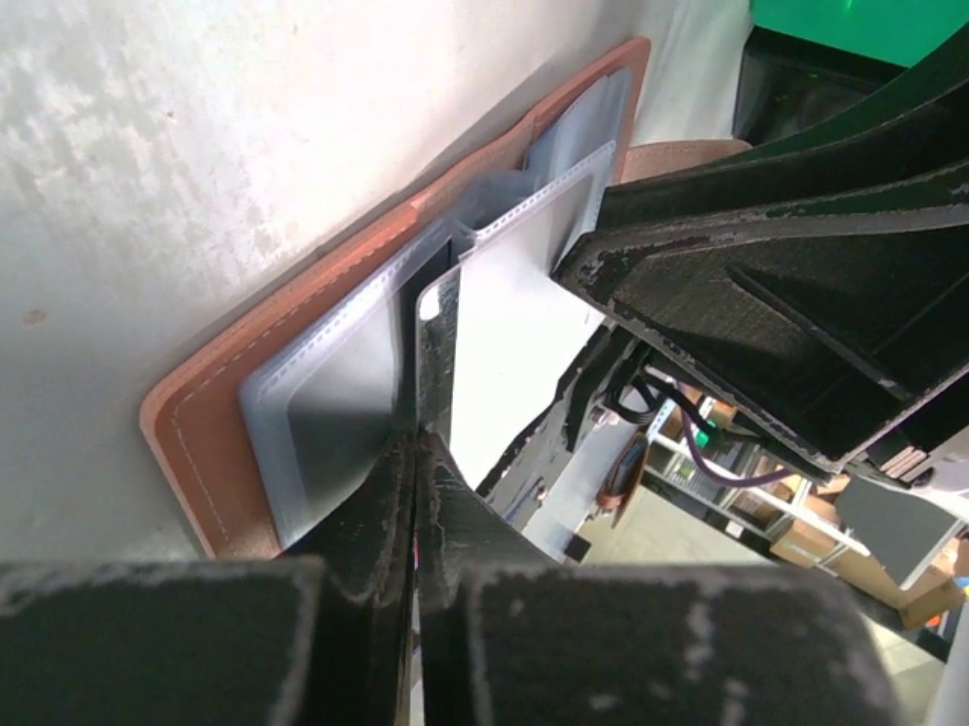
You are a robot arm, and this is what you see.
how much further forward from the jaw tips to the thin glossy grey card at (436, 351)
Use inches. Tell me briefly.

Looks like 0.5 inches.

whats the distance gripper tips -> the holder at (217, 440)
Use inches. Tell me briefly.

The fingertips are 2.3 inches from the holder at (217, 440).

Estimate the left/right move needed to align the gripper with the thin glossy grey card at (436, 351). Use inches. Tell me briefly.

Close to 0.2 inches to the right.

